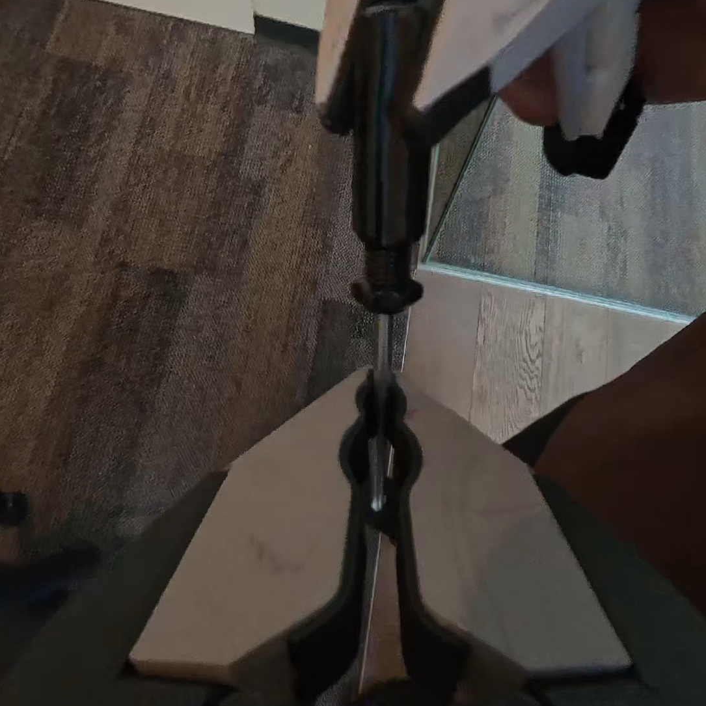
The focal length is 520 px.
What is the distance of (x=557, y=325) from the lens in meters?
1.263

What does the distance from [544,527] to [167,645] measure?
5.7cm

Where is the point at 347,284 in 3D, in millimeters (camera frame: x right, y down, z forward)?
(-9, -146, 1263)

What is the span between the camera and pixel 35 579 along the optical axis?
502mm

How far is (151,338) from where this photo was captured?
3.841ft

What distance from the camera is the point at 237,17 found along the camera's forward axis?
57.69 inches

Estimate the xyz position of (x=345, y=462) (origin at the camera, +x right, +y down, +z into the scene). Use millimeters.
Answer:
(-1, 22, 98)

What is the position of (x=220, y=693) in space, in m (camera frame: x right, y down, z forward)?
(-0.016, 0.041, 0.058)

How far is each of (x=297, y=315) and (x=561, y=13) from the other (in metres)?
1.138

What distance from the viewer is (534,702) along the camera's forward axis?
0.055 m

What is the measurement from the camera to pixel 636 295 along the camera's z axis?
133.4 centimetres

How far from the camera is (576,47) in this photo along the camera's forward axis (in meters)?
0.120

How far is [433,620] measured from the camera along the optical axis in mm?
65

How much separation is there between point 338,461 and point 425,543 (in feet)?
0.082

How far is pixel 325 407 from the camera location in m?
0.114
